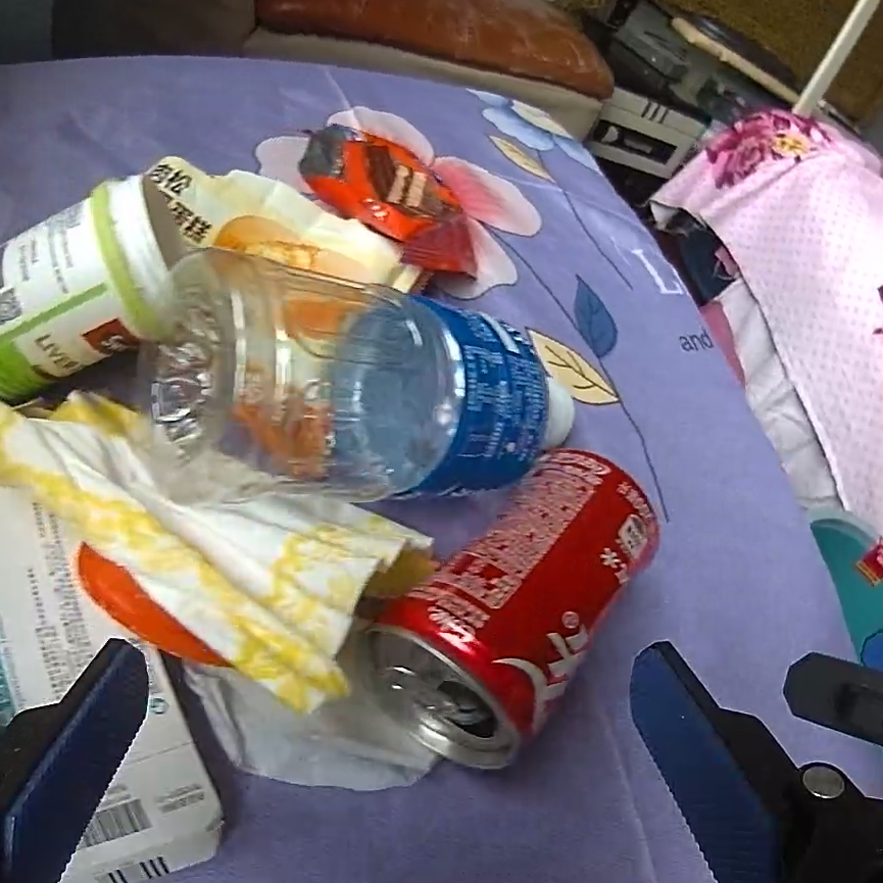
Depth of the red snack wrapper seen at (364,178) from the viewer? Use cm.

24.3 cm

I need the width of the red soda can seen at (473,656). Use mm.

44 mm

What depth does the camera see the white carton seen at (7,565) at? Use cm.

15.2 cm

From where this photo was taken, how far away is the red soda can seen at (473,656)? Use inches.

5.6 in

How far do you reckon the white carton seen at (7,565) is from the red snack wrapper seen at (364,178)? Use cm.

20.1 cm

